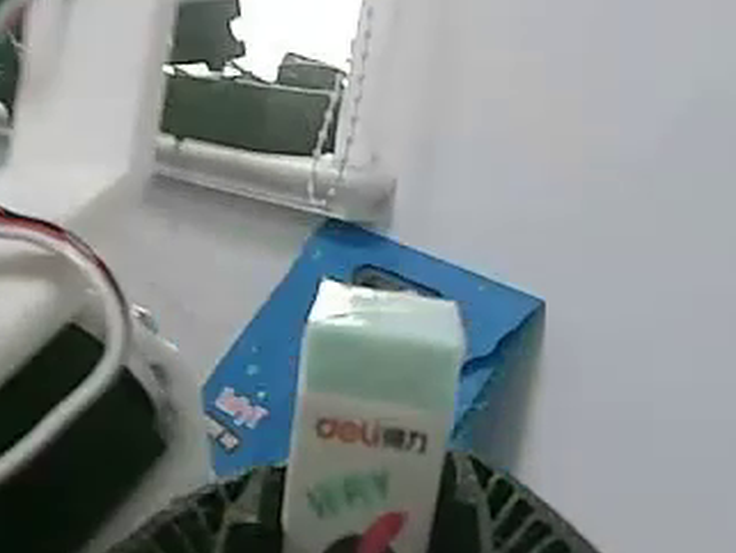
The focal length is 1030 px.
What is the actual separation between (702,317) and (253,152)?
0.384 m

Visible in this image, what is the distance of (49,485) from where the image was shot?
0.132 meters

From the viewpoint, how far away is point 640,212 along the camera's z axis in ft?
1.772

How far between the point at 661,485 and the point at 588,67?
0.752 feet

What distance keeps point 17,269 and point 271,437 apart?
1.655 feet

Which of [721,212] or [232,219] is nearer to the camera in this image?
[721,212]

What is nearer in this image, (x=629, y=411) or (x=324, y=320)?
(x=324, y=320)

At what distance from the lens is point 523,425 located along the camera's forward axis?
0.594 meters

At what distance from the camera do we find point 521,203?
1.964ft

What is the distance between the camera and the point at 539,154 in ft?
1.933

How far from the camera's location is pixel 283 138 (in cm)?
78.2

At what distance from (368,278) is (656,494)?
22.9 cm

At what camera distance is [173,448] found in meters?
0.145

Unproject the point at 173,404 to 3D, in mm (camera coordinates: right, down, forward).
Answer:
(-27, 18, 144)

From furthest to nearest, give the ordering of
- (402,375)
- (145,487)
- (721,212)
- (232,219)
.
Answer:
(232,219) → (721,212) → (145,487) → (402,375)

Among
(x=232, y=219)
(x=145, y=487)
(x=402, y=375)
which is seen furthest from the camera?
(x=232, y=219)

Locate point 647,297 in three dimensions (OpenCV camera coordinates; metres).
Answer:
(0.147, 0.011, 0.537)

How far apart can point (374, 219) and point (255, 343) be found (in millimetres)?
114

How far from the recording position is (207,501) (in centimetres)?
11.7

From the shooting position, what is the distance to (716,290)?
0.508 metres

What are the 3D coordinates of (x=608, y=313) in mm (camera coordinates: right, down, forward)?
(131, 20, 554)

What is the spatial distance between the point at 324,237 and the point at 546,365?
0.198 m
